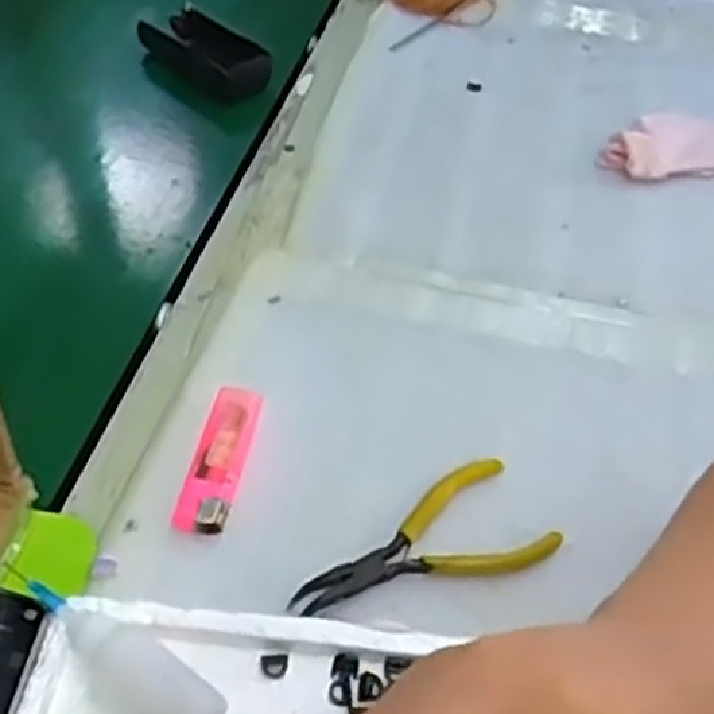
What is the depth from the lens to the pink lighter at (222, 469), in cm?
45.3
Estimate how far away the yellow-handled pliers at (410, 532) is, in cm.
42.3
